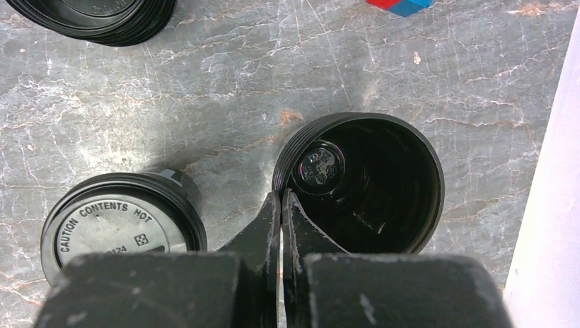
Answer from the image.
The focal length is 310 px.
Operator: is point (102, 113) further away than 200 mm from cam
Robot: yep
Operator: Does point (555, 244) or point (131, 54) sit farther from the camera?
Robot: point (555, 244)
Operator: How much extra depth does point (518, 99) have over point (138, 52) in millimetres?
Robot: 55
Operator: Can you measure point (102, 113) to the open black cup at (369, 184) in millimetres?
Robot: 217
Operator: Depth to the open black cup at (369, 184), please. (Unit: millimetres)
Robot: 217
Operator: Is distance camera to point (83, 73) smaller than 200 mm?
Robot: nope
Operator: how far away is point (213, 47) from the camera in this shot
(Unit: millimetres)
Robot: 246
